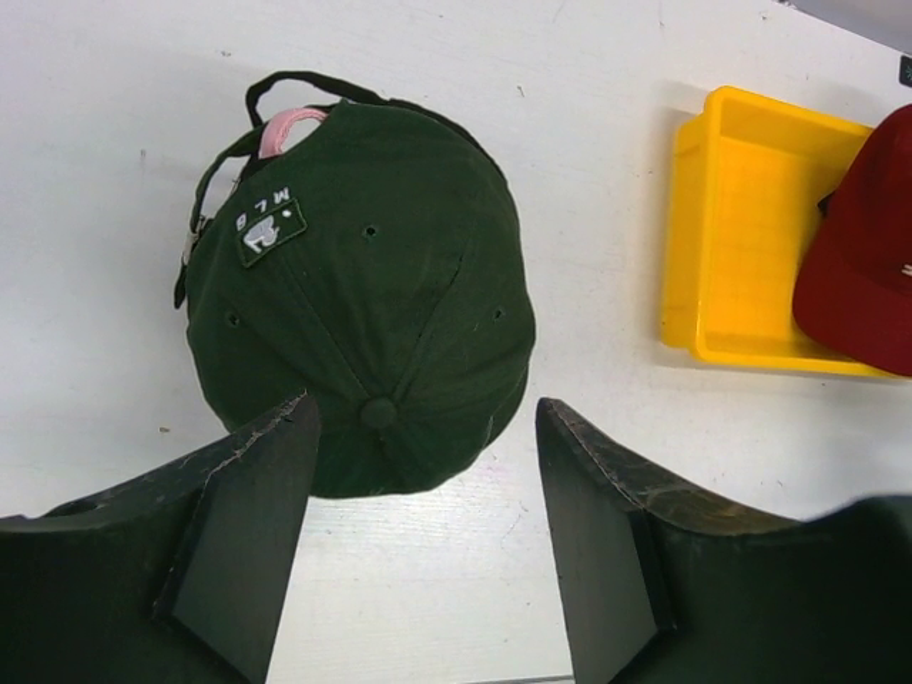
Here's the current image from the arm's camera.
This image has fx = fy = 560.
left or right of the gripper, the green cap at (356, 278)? left
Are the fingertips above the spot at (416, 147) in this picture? No.
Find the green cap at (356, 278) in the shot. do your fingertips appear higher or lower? The fingertips are lower in the shot.
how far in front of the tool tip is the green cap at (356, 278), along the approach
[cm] Something like 7.6 cm.
